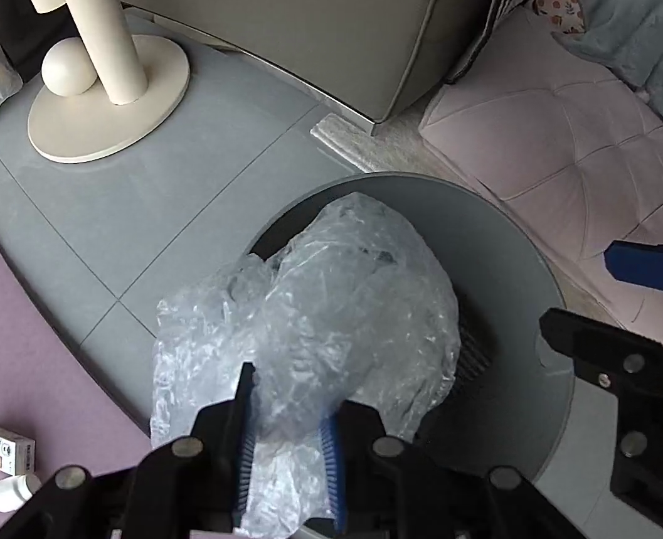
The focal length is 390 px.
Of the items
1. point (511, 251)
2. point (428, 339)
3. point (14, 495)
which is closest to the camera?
point (428, 339)

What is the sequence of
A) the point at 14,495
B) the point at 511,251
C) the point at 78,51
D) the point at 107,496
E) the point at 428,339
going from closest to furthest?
the point at 107,496 < the point at 428,339 < the point at 511,251 < the point at 14,495 < the point at 78,51

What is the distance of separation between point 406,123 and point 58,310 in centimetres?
60.9

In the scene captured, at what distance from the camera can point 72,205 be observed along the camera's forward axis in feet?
1.629

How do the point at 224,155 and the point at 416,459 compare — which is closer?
the point at 416,459

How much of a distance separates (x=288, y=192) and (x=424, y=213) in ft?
1.026

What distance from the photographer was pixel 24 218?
0.479 meters

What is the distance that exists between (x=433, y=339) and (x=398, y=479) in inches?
2.84

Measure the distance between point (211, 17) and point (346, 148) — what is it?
31.3cm

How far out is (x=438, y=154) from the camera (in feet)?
1.877

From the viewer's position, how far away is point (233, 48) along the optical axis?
55.5 centimetres

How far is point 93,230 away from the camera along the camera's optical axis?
487 millimetres

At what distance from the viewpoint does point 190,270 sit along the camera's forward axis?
1.593 feet

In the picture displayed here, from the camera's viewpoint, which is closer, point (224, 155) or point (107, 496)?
point (107, 496)

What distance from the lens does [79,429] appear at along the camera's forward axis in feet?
1.255

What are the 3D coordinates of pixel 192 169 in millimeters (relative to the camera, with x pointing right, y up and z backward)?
(-207, 153, -539)

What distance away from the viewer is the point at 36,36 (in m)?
0.566

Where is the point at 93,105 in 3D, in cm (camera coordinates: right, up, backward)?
(-41.1, 29.8, -54.0)

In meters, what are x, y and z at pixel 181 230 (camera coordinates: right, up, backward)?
(-0.207, 0.055, -0.503)

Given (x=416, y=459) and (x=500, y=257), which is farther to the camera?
(x=500, y=257)

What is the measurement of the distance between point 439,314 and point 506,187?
18.72 inches

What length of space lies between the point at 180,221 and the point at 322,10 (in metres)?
0.341

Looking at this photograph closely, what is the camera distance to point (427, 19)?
1.076ft
